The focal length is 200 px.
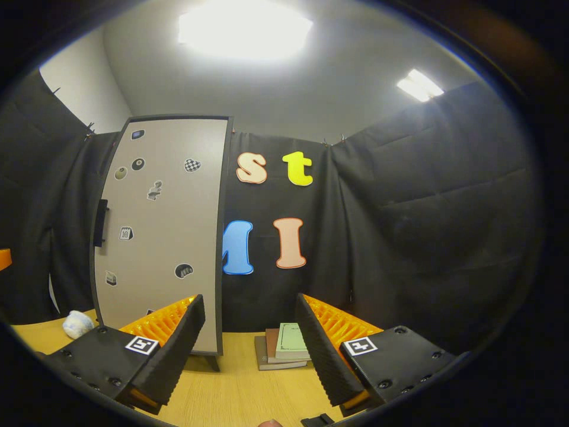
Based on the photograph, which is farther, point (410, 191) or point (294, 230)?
point (294, 230)

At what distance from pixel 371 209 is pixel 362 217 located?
0.230 feet

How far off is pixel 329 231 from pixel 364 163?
0.456 metres

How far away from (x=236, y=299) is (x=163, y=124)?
1.009 m

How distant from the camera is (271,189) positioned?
1107 mm

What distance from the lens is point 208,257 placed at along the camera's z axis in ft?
1.337

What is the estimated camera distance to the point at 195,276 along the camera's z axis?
388 millimetres

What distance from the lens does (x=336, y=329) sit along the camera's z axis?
9.3cm

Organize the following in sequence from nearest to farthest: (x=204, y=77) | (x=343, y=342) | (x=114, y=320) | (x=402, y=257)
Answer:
1. (x=343, y=342)
2. (x=114, y=320)
3. (x=402, y=257)
4. (x=204, y=77)

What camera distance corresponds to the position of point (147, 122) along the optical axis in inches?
17.44

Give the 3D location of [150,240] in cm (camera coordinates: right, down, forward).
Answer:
(-32.8, 7.6, 37.6)

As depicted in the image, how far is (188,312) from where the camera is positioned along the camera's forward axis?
10.2 centimetres

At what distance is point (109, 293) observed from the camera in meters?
0.295

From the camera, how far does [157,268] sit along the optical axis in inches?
14.35

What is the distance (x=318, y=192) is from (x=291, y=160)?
0.282 meters

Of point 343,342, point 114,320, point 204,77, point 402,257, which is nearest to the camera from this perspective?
point 343,342

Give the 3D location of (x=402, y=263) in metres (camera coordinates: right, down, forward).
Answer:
(0.513, 0.227, 0.662)

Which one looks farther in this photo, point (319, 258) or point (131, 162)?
point (319, 258)

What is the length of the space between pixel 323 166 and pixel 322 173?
61mm

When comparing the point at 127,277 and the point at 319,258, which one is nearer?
the point at 127,277

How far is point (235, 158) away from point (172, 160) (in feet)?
2.205

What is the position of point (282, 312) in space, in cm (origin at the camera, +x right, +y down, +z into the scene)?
(1.1, 65.8, 96.7)

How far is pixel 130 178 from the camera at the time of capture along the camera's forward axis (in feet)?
1.284
